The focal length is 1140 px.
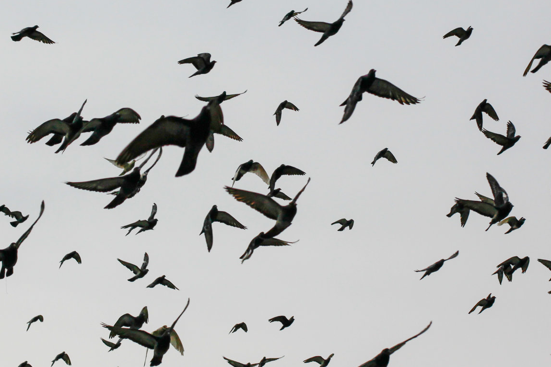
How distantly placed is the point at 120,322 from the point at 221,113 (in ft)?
21.2

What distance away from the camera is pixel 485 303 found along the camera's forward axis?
705 inches

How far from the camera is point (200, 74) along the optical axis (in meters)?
15.5

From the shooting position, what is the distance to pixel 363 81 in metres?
13.4

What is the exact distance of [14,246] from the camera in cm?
1257

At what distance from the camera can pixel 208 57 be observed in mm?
15714

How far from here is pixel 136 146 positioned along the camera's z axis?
875 cm

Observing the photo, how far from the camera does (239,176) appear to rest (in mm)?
13902

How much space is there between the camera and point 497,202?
15.6m

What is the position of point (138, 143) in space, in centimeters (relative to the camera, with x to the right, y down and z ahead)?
(-105, -31, 874)

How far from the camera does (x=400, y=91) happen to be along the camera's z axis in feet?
44.4

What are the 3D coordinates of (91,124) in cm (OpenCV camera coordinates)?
(-221, -71, 1375)

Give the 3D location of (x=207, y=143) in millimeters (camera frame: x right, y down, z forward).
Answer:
(-599, -357, 10148)
